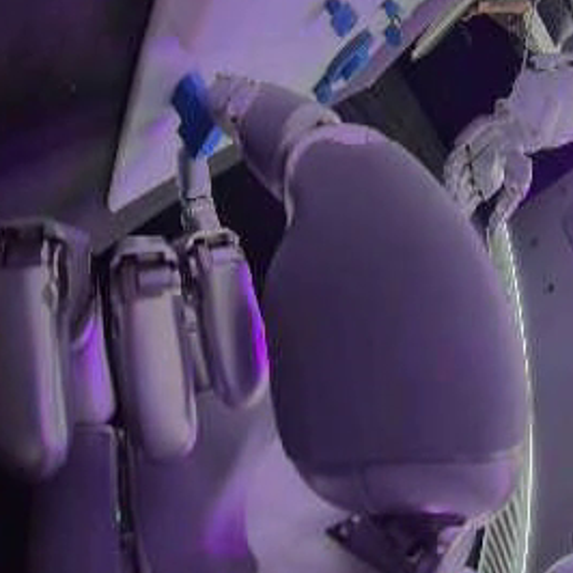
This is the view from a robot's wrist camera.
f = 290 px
[INFO] the point at <522, 291> distance from viewpoint: 1.838 meters
[INFO] measured distance the point at <268, 63> to the point at <386, 100>: 2.130 meters
[INFO] the point at <386, 100> distance to camera: 1.873 meters
[INFO] measured depth of the point at <147, 35>: 0.072 meters
[INFO] Euclidean the point at <522, 291>–the point at <48, 126>: 2.589 meters
[INFO] depth of the point at <48, 126>: 0.072 meters
[INFO] range to the point at <268, 63>: 0.141 meters
[INFO] closest between the point at <42, 184> and the point at <37, 67>: the point at <37, 67>
